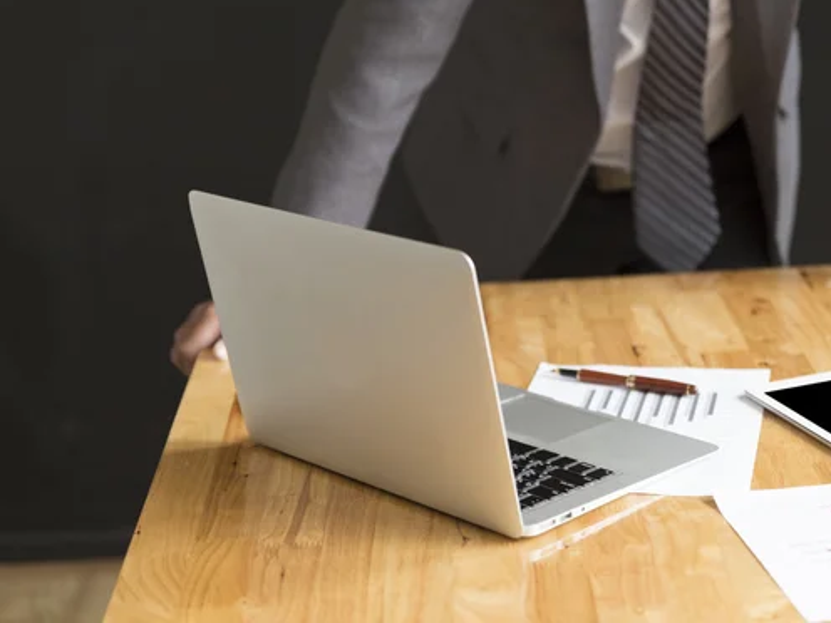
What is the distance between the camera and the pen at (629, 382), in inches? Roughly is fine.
About 75 inches
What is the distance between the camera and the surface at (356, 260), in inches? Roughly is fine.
About 64 inches
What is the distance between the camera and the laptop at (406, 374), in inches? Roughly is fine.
About 64 inches
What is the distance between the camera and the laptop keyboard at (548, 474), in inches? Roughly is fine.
About 67 inches
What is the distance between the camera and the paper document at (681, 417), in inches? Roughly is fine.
About 72 inches
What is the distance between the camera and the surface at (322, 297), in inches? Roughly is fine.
About 66 inches
